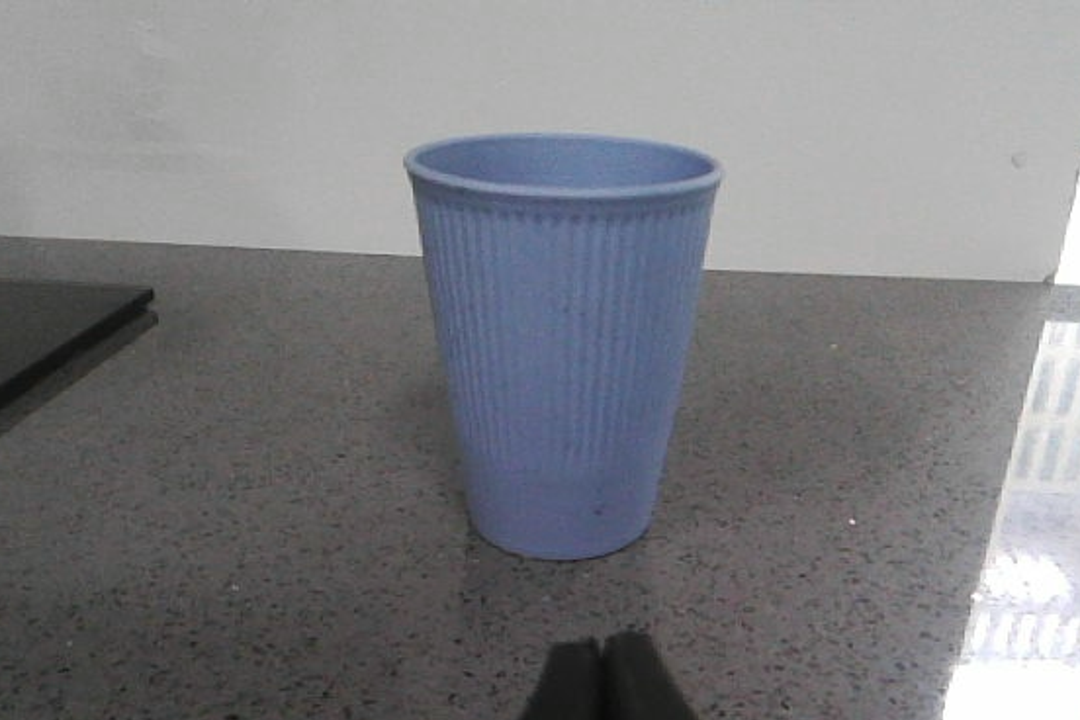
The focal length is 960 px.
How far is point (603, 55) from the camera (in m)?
0.505
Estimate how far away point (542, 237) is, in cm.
22.0
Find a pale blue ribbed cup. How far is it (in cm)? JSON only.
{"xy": [562, 343], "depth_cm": 23.3}
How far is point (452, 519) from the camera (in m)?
0.293
